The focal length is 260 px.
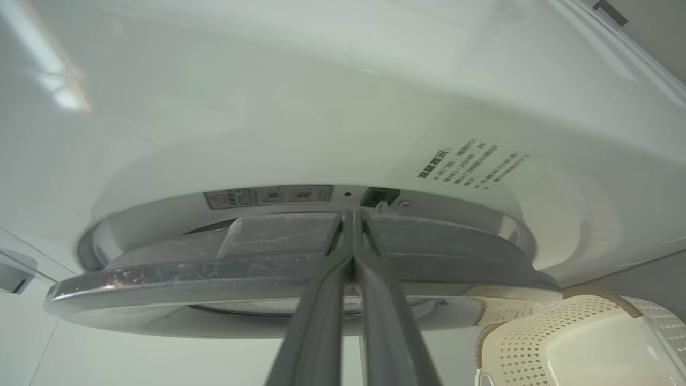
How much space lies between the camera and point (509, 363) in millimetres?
434

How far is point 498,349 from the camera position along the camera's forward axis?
43.1 cm

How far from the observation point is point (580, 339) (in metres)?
0.390

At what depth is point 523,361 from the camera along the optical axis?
432 millimetres

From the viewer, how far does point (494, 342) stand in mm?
428

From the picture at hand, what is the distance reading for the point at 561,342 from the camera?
410mm

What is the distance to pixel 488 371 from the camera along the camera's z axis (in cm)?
43.0

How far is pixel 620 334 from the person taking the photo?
0.342 meters

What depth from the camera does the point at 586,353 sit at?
382 mm
